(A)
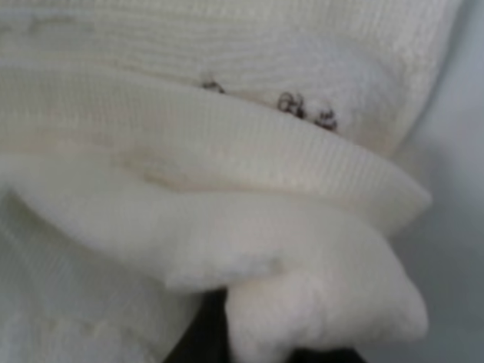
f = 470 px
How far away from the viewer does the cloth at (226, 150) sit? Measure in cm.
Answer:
Somewhere near 10 cm.
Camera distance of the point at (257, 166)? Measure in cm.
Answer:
It's roughly 10 cm from the lens.
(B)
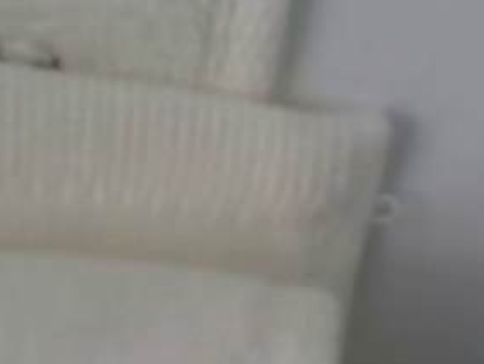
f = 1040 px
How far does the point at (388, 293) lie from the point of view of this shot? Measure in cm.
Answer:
The depth is 11 cm.
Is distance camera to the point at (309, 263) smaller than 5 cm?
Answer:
nope
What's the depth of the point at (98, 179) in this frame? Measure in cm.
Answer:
It's roughly 10 cm from the lens.
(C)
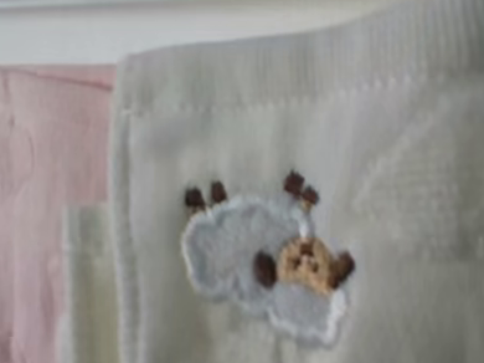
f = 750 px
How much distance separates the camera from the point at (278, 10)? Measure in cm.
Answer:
20 cm from the camera.
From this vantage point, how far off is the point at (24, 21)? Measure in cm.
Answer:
Close to 28 cm.
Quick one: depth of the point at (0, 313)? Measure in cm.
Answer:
I'd say 32 cm.
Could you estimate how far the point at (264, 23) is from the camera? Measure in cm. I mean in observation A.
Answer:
The camera is 10 cm from the point at (264, 23).
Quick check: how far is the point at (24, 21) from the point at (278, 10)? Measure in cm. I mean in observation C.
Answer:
Close to 13 cm.
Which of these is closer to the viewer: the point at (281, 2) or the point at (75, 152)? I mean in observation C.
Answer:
the point at (281, 2)
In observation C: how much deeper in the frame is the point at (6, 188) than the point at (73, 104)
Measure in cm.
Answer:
Approximately 4 cm.
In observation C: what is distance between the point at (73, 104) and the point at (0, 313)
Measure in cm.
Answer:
Roughly 11 cm in a straight line.
